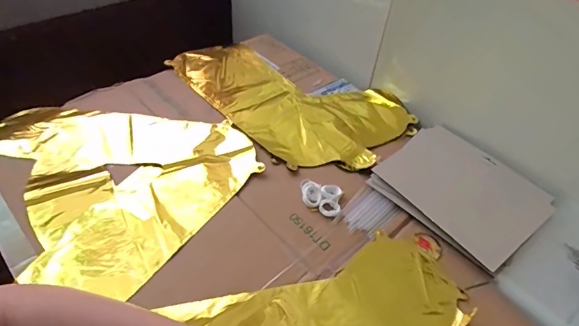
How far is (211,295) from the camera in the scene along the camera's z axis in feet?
1.389

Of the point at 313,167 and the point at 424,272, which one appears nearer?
the point at 424,272

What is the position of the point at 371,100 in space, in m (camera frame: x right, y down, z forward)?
(0.148, -0.112, 0.707)

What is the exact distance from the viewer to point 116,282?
43.5 cm

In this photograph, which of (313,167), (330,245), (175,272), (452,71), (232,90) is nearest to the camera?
(175,272)

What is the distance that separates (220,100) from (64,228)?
307mm

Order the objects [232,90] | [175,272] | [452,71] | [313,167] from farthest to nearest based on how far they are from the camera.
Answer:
[232,90]
[452,71]
[313,167]
[175,272]

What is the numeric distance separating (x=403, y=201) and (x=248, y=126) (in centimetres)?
25.7

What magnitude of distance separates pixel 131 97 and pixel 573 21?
0.675 m

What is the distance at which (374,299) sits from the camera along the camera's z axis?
433 millimetres

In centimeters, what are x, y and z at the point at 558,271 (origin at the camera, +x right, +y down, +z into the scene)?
(38.3, 15.4, 56.2)

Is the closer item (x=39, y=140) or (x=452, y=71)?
(x=39, y=140)

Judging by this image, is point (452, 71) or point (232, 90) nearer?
point (452, 71)

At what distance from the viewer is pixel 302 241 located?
19.05 inches

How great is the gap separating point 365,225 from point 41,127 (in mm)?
499

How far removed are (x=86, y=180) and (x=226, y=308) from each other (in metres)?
0.260

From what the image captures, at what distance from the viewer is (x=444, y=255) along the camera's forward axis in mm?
482

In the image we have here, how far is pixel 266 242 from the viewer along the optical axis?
0.474 meters

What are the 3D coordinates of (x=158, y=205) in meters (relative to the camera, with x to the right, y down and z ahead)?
(-0.167, 0.055, 0.503)

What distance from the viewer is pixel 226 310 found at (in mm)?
417

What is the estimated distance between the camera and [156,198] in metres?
0.509

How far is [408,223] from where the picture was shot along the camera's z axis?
1.683ft

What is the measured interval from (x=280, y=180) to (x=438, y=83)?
0.322m
